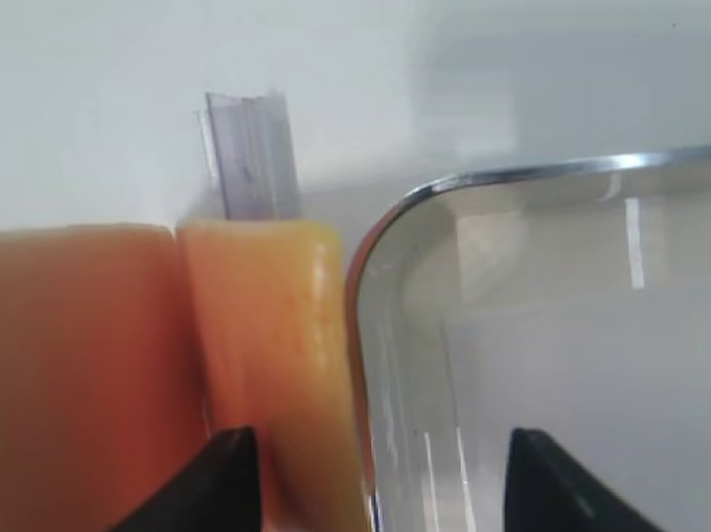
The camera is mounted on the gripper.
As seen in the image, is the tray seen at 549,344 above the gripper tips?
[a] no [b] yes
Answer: b
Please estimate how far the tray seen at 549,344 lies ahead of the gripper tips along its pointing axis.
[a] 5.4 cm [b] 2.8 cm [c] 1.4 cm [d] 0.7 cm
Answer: a
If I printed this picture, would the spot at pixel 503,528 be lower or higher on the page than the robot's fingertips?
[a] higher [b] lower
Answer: b
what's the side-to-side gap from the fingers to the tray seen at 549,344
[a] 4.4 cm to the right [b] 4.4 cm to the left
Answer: a
